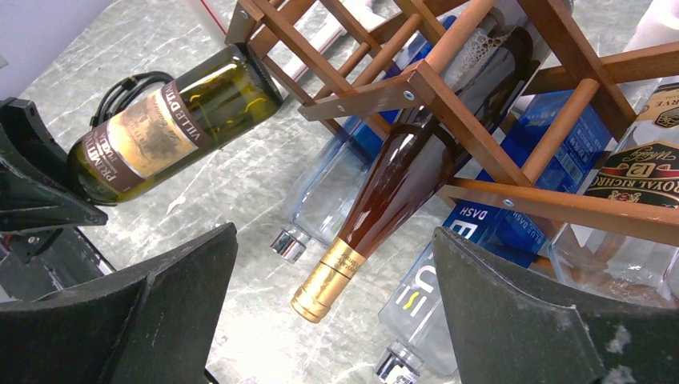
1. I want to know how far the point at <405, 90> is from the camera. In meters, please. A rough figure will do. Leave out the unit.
0.21
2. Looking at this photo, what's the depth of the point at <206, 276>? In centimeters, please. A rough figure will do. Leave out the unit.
12
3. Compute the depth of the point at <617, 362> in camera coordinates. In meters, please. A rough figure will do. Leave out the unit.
0.05
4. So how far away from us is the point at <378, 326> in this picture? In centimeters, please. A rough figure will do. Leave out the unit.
37
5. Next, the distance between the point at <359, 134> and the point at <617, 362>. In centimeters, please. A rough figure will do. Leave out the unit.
31
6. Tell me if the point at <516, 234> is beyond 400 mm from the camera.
No.
